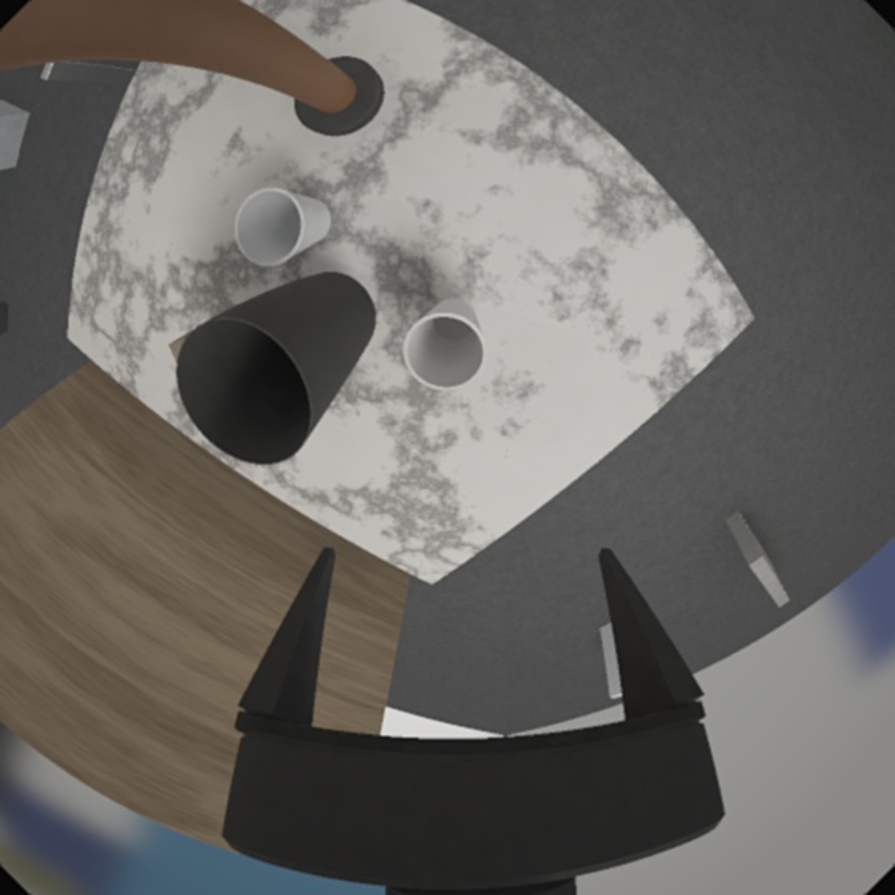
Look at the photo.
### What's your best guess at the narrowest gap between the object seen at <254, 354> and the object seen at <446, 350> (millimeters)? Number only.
44

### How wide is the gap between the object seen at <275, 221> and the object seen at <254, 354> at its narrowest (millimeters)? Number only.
19

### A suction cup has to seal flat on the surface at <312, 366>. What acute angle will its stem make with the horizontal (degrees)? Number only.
0

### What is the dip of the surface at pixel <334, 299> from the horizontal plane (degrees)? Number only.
88

